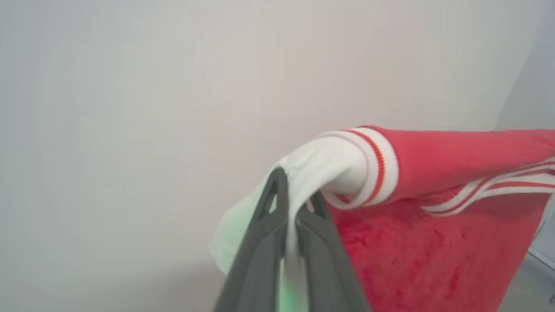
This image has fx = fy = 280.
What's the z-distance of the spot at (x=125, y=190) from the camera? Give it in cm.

Roughly 32 centimeters.

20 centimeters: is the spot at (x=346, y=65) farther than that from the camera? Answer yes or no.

Yes

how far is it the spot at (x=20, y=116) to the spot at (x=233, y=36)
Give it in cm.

Somewhere around 20 centimeters.

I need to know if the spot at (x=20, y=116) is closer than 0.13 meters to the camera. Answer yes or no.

No

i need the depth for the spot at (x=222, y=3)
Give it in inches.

The depth is 10 inches.

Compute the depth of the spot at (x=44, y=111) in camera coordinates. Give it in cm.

25 centimeters or so.

